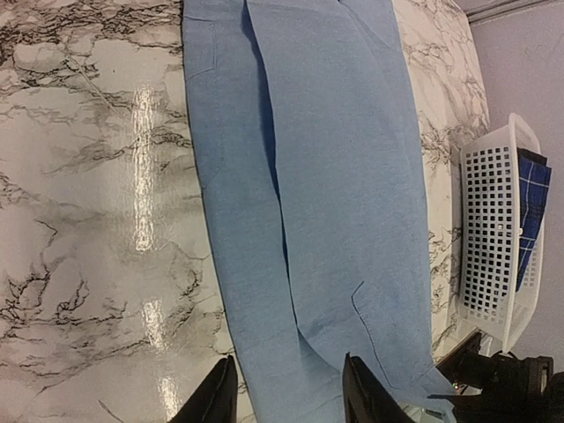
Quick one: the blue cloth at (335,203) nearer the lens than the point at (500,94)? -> yes
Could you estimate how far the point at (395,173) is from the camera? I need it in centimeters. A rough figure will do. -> 30 centimeters from the camera.
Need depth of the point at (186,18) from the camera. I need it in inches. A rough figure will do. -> 7 inches.
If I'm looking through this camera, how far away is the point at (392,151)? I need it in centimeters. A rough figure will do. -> Approximately 29 centimeters.
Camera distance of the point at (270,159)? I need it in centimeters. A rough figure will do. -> It's roughly 22 centimeters from the lens.
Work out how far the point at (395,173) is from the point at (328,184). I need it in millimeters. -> The distance is about 94 millimeters.
